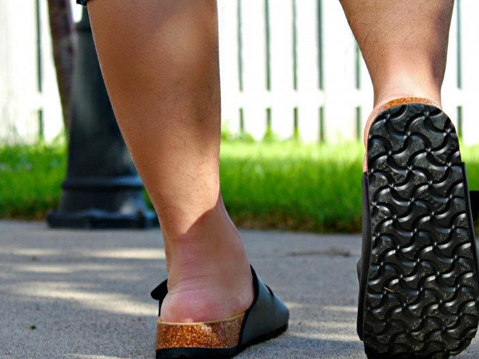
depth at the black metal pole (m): 2.4
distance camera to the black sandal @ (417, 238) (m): 1.3
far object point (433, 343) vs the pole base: pole base
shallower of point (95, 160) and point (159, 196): point (159, 196)
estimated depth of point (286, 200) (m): 2.4
